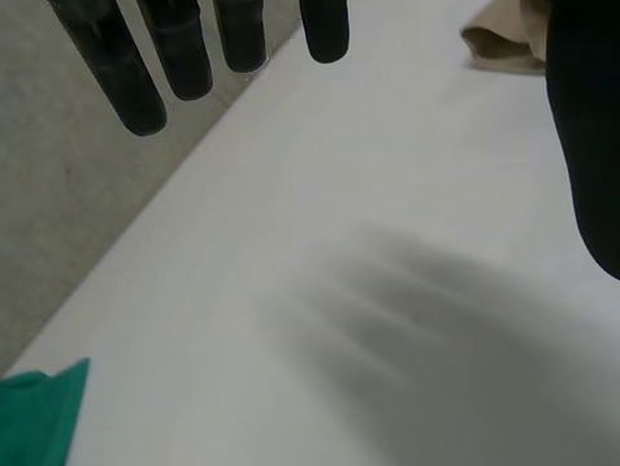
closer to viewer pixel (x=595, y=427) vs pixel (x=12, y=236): pixel (x=595, y=427)
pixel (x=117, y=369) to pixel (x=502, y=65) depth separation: 10 cm
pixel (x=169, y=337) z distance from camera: 40 cm
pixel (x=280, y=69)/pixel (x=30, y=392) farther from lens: pixel (x=280, y=69)
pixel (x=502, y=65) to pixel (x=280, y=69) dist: 39 cm
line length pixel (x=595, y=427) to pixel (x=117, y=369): 37 cm
